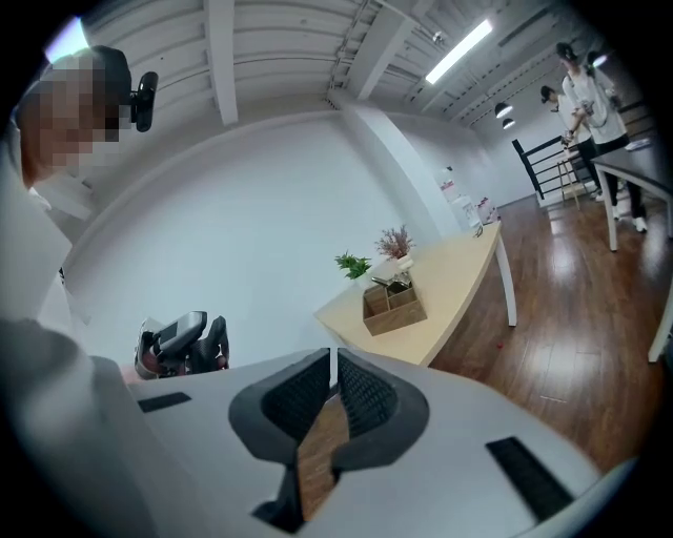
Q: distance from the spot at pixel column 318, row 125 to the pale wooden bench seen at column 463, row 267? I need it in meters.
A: approximately 2.067 meters
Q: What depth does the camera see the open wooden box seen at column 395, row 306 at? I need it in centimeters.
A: approximately 48.1 centimeters
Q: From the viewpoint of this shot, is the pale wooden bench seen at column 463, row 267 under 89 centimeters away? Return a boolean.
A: true
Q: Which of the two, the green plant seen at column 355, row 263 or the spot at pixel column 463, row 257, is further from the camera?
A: the green plant seen at column 355, row 263
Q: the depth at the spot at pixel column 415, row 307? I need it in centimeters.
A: approximately 41.8 centimeters
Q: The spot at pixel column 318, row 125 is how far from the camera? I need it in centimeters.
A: approximately 147.1 centimeters
